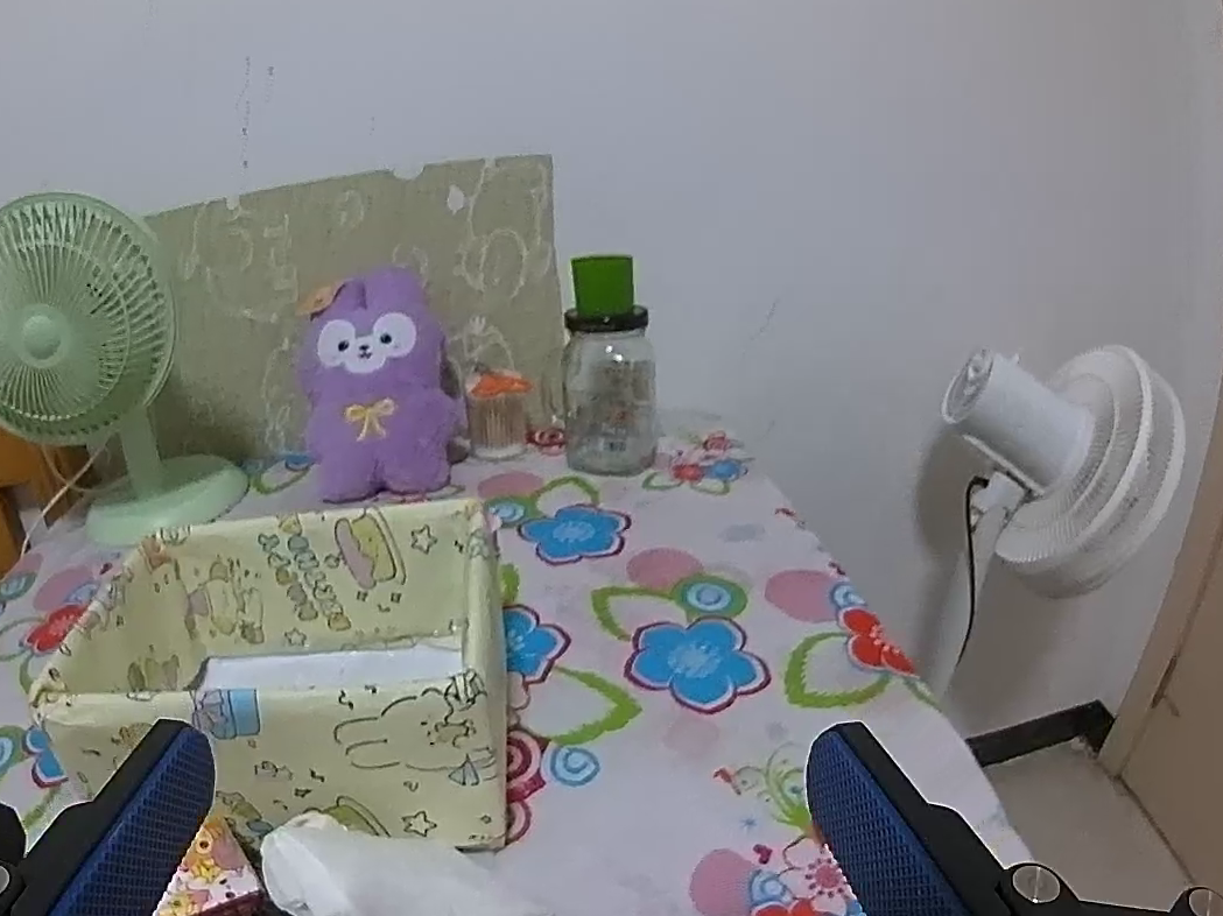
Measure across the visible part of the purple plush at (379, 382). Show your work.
Actual size: about 12.6 cm
Opposite edges: (304, 391), (442, 375)
Size in pixels = sqrt((442 - 304)^2 + (391 - 375)^2) = 139 px
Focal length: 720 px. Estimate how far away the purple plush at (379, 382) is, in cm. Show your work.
Depth = focal length * actual size / size in pixels = 720 * 12.6 / 139 = 65.3 cm
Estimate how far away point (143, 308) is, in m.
0.489
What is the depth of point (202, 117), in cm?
59.1
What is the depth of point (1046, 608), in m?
0.905
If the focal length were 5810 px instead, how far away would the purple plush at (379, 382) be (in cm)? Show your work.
Depth = focal length * actual size / size in pixels = 5810 * 12.6 / 139 = 526.7 cm
